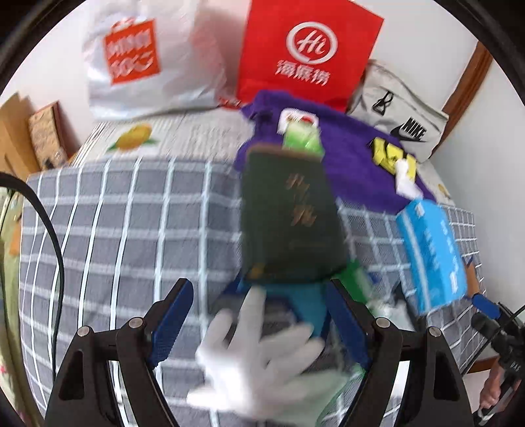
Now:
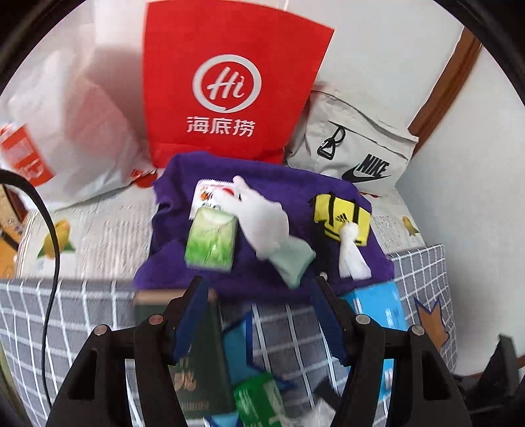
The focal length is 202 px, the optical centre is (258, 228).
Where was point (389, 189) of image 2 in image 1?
[425, 159]
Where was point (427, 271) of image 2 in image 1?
[461, 227]
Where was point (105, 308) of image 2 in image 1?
[195, 177]
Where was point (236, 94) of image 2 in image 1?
[318, 51]
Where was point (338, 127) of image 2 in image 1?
[387, 92]
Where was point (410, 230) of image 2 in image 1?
[445, 195]
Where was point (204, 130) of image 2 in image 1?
[290, 73]
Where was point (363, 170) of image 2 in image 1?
[406, 130]
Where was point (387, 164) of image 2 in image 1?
[425, 131]
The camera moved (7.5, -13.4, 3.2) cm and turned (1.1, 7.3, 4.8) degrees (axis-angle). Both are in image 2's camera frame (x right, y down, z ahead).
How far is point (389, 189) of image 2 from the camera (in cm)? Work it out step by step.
In image 1: (425, 159)
Lens distortion: too large to triangulate
Depth ≈ 43.2 cm
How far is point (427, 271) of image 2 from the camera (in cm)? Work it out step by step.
In image 1: (461, 227)
Lens distortion: too large to triangulate
Depth ≈ 33.8 cm
